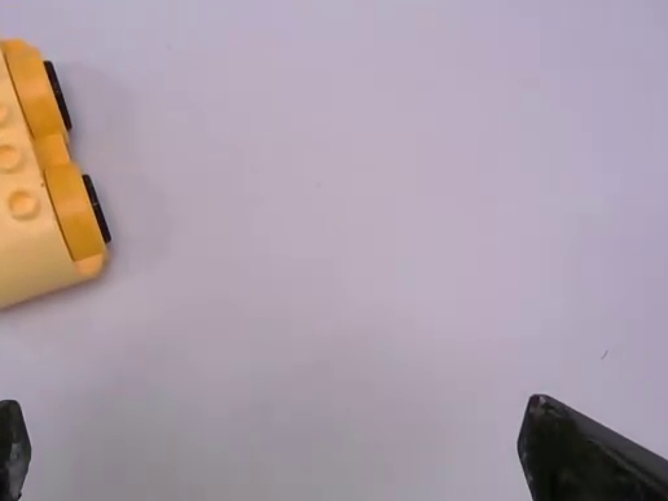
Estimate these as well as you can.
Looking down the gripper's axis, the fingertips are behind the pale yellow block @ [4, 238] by 68 mm.
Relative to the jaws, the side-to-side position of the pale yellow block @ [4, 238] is 83 mm left.
